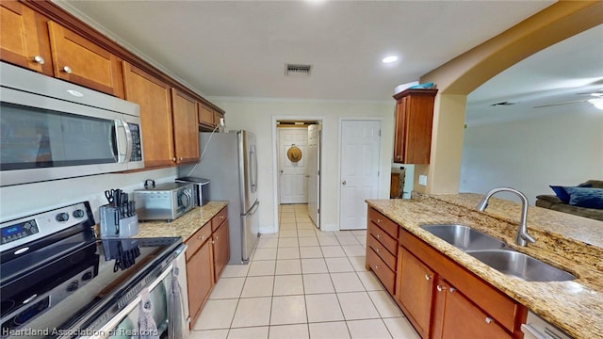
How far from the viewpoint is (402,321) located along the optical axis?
5.95ft

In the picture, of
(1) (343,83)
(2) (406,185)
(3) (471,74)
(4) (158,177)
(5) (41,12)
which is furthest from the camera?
(2) (406,185)

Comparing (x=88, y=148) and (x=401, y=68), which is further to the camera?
(x=401, y=68)

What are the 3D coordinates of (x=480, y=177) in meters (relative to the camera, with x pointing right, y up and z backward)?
(5.97, -0.27, -6.85)

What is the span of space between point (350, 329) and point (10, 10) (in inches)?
106

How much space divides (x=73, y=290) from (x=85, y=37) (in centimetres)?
127

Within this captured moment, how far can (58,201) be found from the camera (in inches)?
49.8

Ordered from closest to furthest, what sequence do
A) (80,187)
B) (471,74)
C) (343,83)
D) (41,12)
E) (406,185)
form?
(41,12) → (80,187) → (471,74) → (343,83) → (406,185)

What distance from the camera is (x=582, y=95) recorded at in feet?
10.9

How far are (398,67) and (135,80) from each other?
2.38 m

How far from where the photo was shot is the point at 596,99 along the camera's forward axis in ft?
9.55

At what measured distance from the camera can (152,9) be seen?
4.21 feet

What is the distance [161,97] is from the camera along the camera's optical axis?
1764 millimetres

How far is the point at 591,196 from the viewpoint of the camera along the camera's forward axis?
3.21 m

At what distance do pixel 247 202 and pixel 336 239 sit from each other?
169 cm

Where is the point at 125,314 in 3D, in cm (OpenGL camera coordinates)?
(-78, -64, -91)

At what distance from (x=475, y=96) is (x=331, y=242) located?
336 centimetres

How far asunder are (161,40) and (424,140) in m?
2.72

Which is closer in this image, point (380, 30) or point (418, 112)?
point (380, 30)

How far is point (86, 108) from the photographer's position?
100 centimetres

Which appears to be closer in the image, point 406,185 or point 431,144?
point 431,144

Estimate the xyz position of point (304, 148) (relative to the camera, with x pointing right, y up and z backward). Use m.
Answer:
(0.09, 0.58, -5.59)

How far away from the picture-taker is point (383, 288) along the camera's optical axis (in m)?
2.25
